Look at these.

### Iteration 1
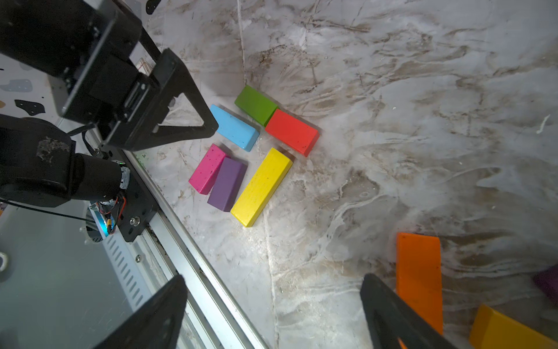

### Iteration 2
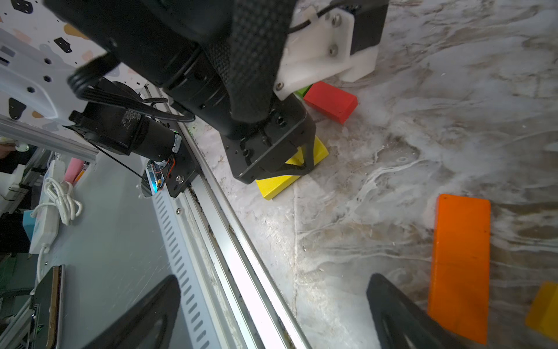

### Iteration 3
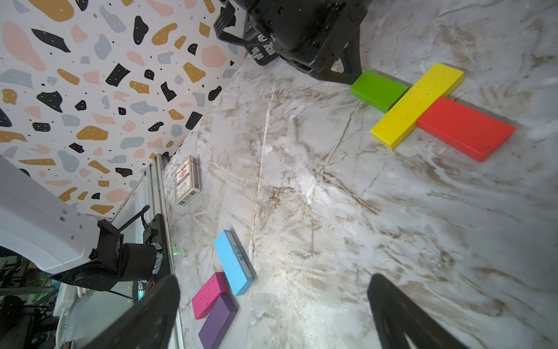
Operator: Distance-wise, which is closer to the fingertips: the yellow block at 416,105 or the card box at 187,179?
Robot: The yellow block
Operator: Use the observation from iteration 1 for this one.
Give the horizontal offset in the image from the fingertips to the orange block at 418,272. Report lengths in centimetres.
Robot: Right 11.7 cm
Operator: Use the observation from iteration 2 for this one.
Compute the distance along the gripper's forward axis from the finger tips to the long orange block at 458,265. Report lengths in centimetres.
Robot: 3.5 cm
